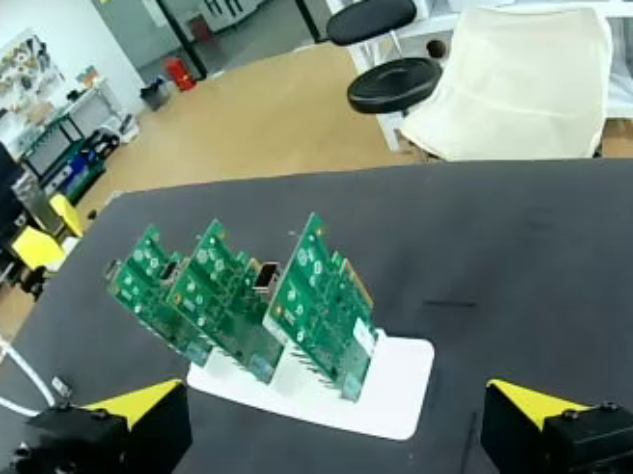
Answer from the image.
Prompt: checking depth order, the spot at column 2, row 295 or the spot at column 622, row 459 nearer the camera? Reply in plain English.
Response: In the depth comparison of the spot at column 2, row 295 and the spot at column 622, row 459, the closer one is the spot at column 622, row 459.

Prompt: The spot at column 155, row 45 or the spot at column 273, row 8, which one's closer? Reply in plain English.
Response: Between the spot at column 273, row 8 and the spot at column 155, row 45, the lens is nearest to the spot at column 273, row 8.

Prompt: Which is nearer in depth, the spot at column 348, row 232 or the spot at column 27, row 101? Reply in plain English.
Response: Between the spot at column 27, row 101 and the spot at column 348, row 232, the nearer to the camera turns out to be the spot at column 348, row 232.

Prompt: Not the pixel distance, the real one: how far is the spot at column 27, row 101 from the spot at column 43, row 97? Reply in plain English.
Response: Between the spot at column 27, row 101 and the spot at column 43, row 97, the distance is 0.19 m.

